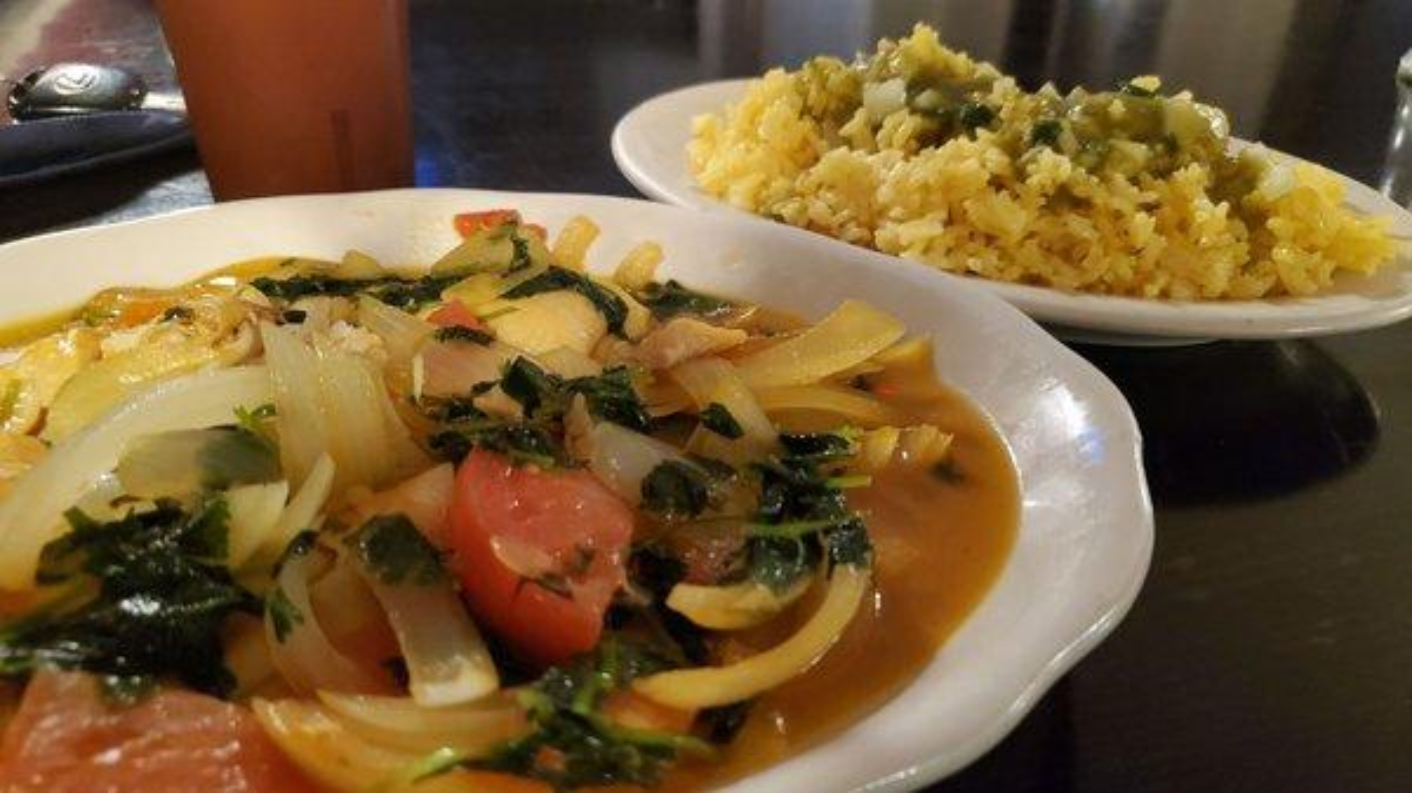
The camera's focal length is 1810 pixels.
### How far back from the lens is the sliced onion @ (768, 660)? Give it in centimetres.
~32.1 centimetres.

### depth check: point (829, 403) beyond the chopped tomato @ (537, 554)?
Yes.

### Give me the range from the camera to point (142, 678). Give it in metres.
~0.308 metres.

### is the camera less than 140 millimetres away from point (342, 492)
No.

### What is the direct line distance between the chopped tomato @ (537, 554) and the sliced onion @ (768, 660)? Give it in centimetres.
~4.5 centimetres.

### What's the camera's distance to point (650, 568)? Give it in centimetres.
~34.3 centimetres.

